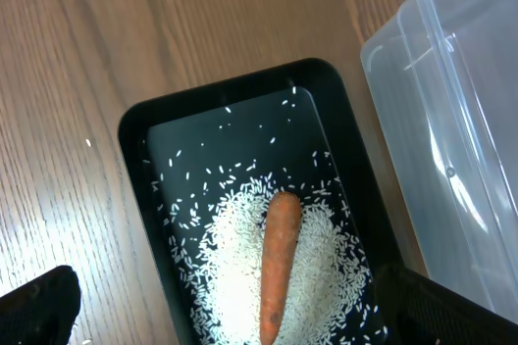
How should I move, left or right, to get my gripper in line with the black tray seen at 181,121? left
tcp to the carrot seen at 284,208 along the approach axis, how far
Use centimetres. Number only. 14.9
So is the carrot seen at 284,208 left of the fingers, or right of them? right
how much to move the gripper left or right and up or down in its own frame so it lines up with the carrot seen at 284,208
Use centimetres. right 4.9, down 7.1
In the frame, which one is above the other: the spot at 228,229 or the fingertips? the spot at 228,229
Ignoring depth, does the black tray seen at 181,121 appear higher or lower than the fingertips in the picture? higher
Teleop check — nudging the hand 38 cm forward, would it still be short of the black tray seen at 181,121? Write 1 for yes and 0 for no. 0
